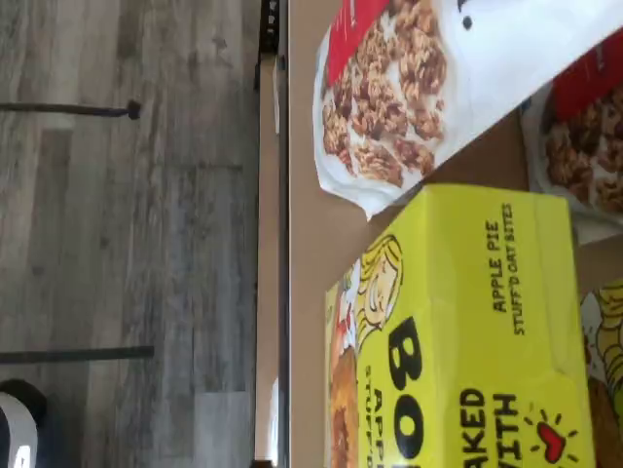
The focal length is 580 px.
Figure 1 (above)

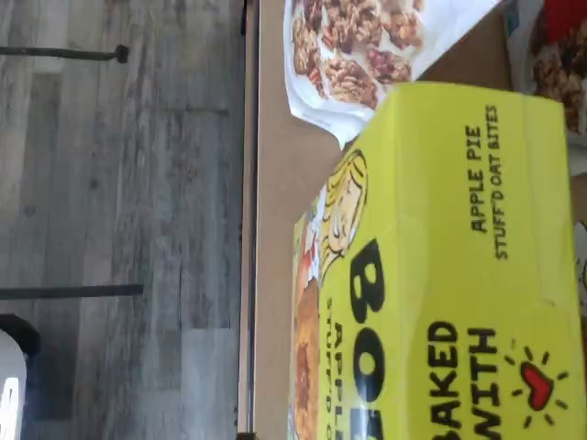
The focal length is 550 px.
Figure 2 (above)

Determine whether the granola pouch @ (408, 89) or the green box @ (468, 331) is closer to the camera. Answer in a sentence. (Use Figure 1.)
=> Pretty sure it's the green box.
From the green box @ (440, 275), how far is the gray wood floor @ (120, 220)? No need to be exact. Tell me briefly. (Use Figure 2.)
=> roughly 95 centimetres
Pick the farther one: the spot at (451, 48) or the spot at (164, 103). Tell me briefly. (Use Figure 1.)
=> The spot at (164, 103), I'd say.
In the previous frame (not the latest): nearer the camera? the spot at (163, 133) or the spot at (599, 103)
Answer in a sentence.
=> The nearer one is the spot at (599, 103).
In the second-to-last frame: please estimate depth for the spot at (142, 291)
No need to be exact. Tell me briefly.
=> 104 centimetres from the camera.
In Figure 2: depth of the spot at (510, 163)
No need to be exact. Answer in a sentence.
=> It's 14 centimetres away.
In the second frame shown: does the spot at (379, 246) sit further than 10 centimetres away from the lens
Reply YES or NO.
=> YES.
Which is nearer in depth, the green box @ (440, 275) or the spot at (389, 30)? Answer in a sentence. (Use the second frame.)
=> The closer one is the green box @ (440, 275).
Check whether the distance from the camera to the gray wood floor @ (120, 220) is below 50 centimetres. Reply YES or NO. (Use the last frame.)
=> NO.
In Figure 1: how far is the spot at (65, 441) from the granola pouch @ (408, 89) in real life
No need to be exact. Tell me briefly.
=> Around 91 centimetres.
